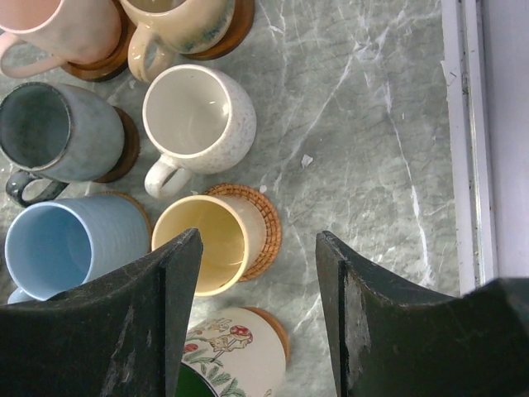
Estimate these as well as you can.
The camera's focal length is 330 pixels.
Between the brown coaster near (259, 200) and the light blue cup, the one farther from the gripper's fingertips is the light blue cup.
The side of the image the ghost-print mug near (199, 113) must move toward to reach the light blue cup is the left.
